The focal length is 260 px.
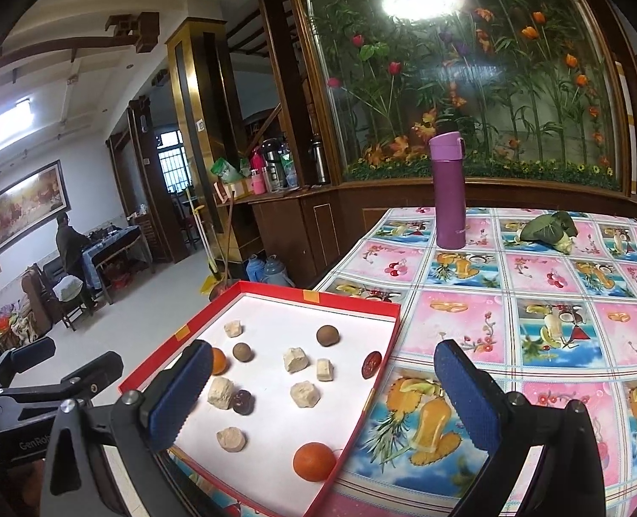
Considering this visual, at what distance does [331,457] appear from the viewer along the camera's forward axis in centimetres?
15.1

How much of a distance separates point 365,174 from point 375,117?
0.346 m

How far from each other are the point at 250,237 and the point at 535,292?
214.8 centimetres

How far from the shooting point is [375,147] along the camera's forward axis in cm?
137.3

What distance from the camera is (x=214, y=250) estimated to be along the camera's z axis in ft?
7.533

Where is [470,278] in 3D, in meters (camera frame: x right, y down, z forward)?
(0.239, 0.029, 0.361)

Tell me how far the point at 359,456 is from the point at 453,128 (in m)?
1.406

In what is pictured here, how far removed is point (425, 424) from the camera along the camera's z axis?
18.0 centimetres

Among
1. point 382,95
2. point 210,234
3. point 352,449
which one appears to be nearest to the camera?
point 352,449

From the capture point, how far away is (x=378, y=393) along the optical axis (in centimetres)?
22.6

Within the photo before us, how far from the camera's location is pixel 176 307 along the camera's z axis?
2133 millimetres

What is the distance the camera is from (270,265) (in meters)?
1.683

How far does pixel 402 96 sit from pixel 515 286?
4.090ft

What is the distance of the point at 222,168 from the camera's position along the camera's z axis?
70.25 inches

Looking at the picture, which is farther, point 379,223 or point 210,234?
point 210,234

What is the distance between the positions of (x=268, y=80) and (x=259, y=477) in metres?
5.248

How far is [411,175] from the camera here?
1300 millimetres

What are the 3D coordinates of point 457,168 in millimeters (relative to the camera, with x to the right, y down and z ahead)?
(244, -163, 398)

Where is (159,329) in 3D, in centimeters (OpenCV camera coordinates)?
(-132.8, 57.4, 183.9)

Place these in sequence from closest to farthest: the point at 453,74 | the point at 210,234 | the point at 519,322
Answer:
the point at 519,322
the point at 453,74
the point at 210,234

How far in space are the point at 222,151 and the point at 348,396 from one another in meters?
2.142

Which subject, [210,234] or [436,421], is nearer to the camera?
[436,421]

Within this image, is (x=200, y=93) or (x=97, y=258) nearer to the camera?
(x=200, y=93)
